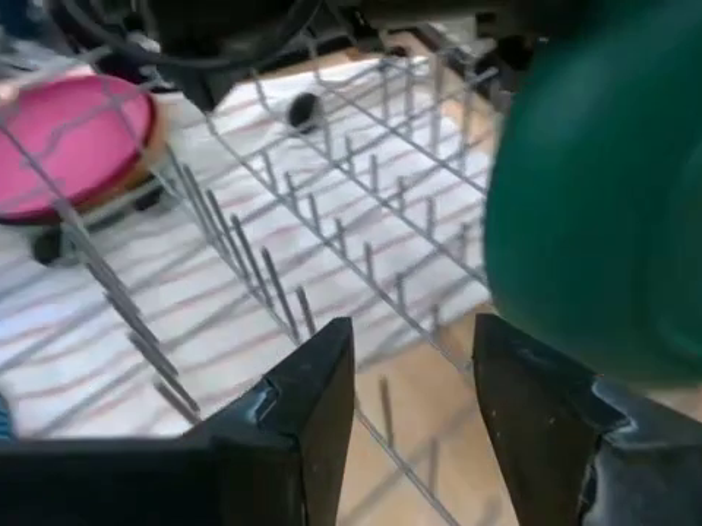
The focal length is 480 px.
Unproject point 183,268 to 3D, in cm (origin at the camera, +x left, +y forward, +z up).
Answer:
(14.6, 42.2, -0.4)

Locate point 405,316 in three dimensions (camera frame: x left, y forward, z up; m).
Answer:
(-0.042, 0.365, -0.041)

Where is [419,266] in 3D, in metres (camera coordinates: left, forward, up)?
(-0.057, 0.394, -0.003)

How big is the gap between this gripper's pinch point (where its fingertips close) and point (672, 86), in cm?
12.9

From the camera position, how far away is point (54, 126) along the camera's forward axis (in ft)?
1.583

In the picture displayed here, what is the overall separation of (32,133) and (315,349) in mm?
523

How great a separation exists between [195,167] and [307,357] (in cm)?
45.1

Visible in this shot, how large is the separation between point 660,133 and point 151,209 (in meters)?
0.428

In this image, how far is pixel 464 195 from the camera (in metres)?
0.436

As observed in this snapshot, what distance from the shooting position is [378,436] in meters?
0.313

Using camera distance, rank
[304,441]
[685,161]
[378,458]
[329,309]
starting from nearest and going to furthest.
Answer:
[304,441]
[685,161]
[378,458]
[329,309]

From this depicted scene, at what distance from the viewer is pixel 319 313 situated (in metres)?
0.379

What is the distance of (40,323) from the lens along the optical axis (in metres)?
0.402

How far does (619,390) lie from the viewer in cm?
6.9

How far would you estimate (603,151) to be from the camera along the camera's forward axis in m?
0.168

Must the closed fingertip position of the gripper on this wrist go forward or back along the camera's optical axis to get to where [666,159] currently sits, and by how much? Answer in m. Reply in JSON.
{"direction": "forward", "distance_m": 0.053}

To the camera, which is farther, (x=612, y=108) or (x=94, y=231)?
(x=94, y=231)

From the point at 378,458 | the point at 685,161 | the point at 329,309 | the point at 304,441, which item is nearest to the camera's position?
the point at 304,441

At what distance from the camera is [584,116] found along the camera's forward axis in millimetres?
169

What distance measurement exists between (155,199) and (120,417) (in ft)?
0.682

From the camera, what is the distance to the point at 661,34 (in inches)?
5.98

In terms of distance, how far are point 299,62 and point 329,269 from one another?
31.5 cm

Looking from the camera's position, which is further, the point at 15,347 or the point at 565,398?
the point at 15,347

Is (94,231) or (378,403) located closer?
(378,403)

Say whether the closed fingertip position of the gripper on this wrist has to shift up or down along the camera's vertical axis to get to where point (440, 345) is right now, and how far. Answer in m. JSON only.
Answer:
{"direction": "down", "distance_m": 0.043}

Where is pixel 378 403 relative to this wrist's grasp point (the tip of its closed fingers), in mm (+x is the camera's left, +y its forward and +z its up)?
(-5, 223, -80)

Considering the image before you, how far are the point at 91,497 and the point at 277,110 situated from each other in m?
0.532
